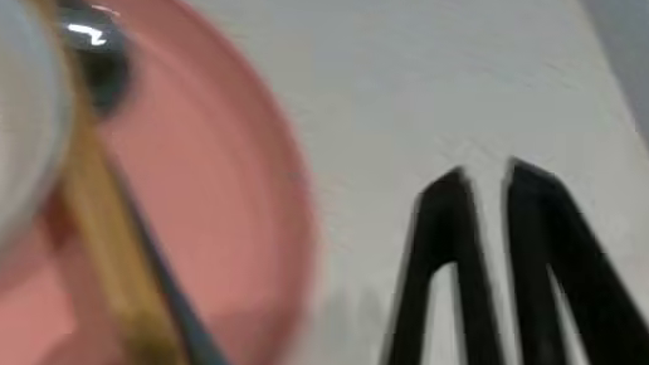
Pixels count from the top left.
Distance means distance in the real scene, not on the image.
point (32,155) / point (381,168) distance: 139 mm
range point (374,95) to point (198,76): 85 mm
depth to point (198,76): 298 mm
